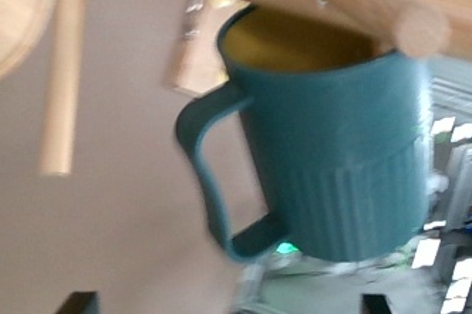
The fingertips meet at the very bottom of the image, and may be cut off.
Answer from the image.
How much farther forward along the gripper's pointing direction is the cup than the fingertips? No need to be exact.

About 3 cm

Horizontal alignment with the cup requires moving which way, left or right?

Right

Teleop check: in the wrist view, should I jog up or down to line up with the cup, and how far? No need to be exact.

Up 6 cm

